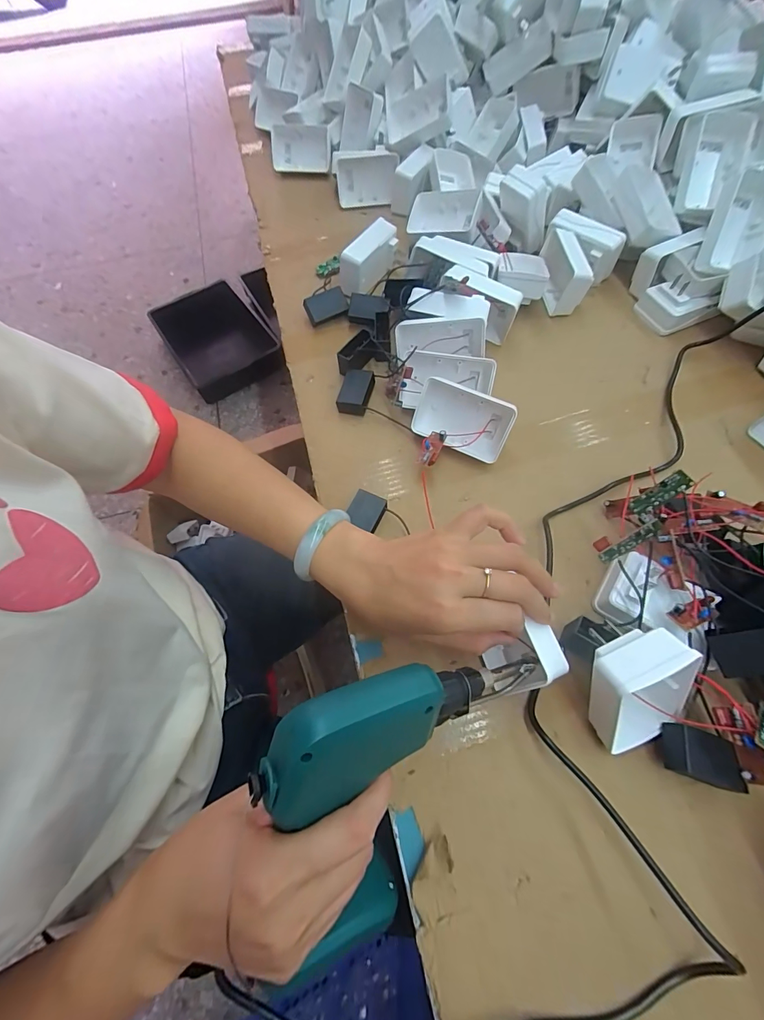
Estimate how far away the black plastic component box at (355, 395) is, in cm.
41.7
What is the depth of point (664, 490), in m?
0.303
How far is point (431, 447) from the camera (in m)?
0.368
